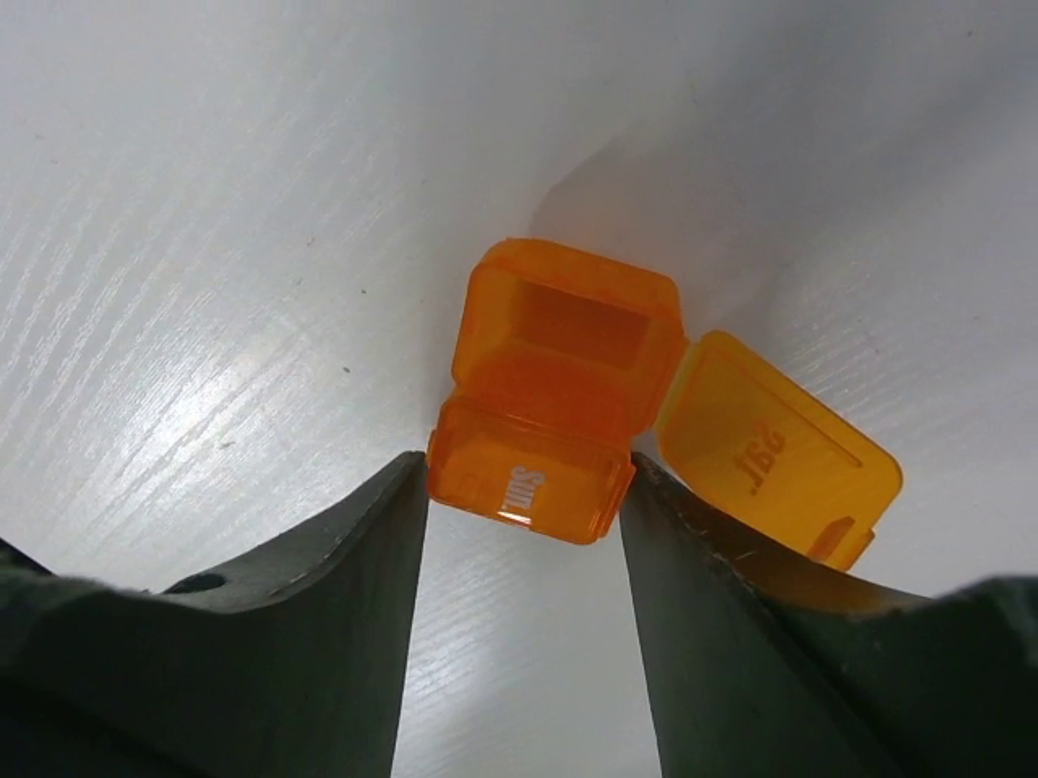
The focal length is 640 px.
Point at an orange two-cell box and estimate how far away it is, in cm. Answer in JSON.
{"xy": [571, 339], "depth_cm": 11.8}
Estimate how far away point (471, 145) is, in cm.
11.9
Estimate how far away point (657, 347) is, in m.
0.115
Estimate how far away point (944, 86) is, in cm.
10.2
